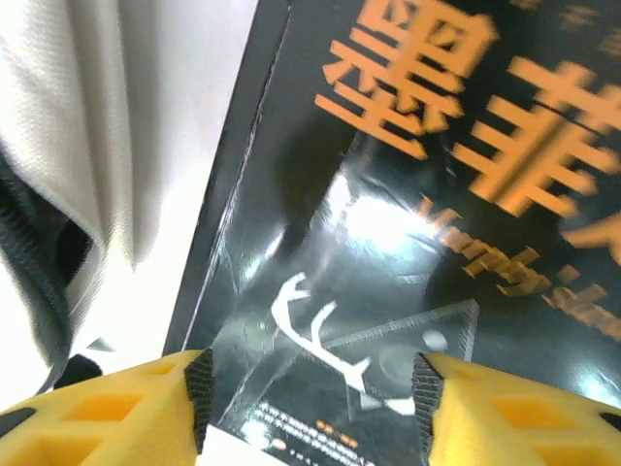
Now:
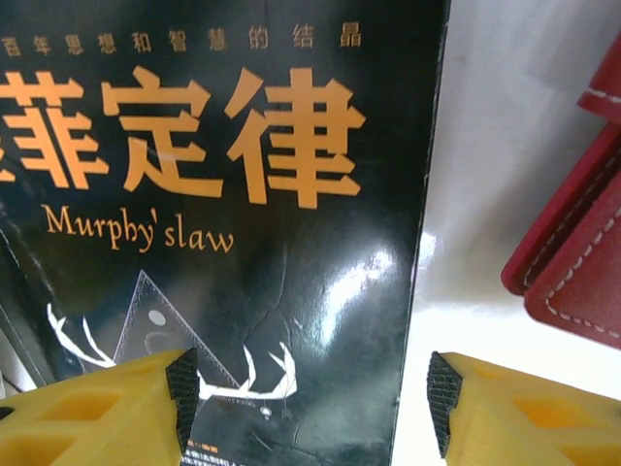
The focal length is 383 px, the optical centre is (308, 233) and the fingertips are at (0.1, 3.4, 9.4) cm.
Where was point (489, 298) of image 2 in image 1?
out of view
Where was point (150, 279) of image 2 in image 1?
[477, 312]
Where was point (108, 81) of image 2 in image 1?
out of view
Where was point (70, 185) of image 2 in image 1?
[492, 200]
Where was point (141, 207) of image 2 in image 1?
[560, 260]
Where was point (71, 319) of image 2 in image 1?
[313, 298]
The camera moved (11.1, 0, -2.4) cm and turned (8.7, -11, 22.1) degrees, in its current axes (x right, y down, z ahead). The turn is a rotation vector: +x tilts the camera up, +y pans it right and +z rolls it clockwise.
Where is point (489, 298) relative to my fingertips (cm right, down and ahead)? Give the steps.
In image 1: out of view, so can't triangulate
Depth: about 9.9 cm
Right of the camera = (x - centre x) * depth / focal length = (489 - 308) * 9.9 / 383 = 4.7 cm
Down from the camera = (y - centre y) * depth / focal length = (298 - 233) * 9.9 / 383 = 1.7 cm
Offset = (right, down, depth) - fingertips = (4.7, 1.7, 9.9) - (0.1, 3.4, 9.4) = (4.6, -1.7, 0.5) cm
Would the fingertips close on that exact spot? maybe
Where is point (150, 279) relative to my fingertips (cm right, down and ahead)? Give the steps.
In image 1: (477, 312)
Lens distortion: small
Without the rotation = (477, 312) rotated by (-8.7, 11, -22.1) degrees = (614, 290)
Parallax in x = 614 - 150 = 464 px
Pixels from centre = 614 - 308 = 306 px
Depth = (focal length * move right - pixels from centre * move ahead) / parallax = (383 * 11.1 - 306 * (-2.4)) / 464 = (4251.3 - (-734.4)) / 464 = 4985.7 / 464 = 10.7 cm
Right of the camera = (x - centre x) * depth / focal length = (150 - 308) * 10.7 / 383 = -4.4 cm
Down from the camera = (y - centre y) * depth / focal length = (279 - 233) * 10.7 / 383 = 1.3 cm
Offset = (right, down, depth) - fingertips = (-4.4, 1.3, 10.7) - (0.1, 3.4, 9.4) = (-4.5, -2.1, 1.3) cm
Would the fingertips close on that exact spot? no
